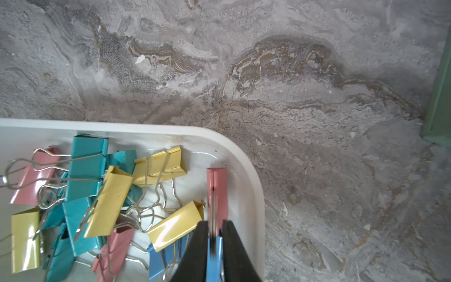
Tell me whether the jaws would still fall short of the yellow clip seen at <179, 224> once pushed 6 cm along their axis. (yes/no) no
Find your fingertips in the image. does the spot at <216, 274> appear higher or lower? lower
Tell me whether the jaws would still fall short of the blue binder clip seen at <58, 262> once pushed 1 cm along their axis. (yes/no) yes
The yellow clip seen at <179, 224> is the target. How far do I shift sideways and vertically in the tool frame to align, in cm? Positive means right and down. [-3.4, 4.0]
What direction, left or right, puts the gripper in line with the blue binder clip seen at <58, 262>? left
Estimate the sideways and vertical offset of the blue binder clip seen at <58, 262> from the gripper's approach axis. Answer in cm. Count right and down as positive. [-15.5, 8.2]
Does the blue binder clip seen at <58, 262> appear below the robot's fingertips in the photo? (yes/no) yes
